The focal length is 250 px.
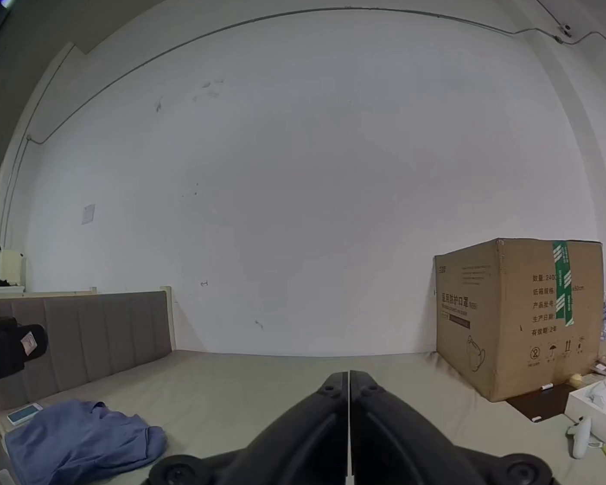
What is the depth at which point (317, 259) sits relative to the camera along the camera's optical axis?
1.229 meters

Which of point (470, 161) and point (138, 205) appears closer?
point (470, 161)

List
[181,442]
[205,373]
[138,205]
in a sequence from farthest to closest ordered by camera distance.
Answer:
[138,205], [205,373], [181,442]

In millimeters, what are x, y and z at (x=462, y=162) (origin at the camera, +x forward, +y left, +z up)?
(1135, -861, 480)

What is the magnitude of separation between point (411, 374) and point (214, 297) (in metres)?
1.084

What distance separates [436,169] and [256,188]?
98.7cm

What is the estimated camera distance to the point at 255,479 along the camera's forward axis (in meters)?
0.040

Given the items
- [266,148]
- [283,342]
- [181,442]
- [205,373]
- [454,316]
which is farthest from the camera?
[266,148]

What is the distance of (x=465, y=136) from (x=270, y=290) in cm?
142.0

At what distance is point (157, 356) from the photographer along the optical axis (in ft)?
3.694

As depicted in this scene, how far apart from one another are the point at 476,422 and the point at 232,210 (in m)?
1.424

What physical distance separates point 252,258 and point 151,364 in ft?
2.535

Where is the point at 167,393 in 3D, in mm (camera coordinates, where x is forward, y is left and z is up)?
(684, 510, -504)

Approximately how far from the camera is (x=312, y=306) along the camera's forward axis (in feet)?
3.941

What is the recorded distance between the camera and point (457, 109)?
1182 mm

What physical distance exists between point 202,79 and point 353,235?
173.1 centimetres

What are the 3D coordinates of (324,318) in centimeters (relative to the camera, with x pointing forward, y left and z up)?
(118.0, -10.4, -37.8)

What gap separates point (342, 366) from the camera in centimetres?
97.7

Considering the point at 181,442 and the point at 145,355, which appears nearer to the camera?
the point at 181,442

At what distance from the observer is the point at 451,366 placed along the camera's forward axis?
807 millimetres

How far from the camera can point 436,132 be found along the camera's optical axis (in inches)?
46.88

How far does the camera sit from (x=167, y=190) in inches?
59.26

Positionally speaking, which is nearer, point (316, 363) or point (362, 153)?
point (316, 363)
